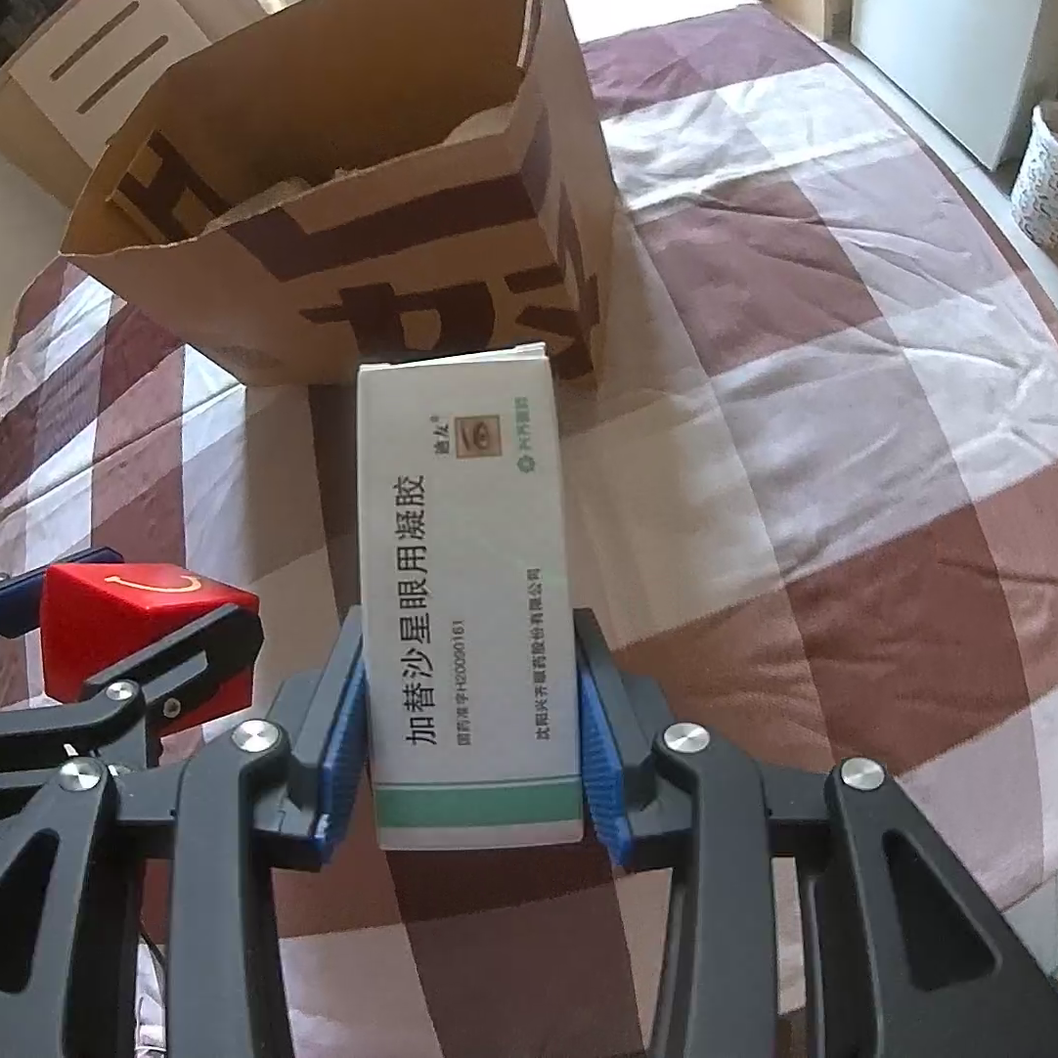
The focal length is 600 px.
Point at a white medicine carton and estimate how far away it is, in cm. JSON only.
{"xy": [471, 658], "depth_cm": 9.9}
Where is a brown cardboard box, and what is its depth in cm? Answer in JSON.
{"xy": [422, 239], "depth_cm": 18.6}
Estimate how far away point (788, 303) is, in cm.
26.9
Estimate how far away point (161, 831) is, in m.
0.064
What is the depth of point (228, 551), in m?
0.338
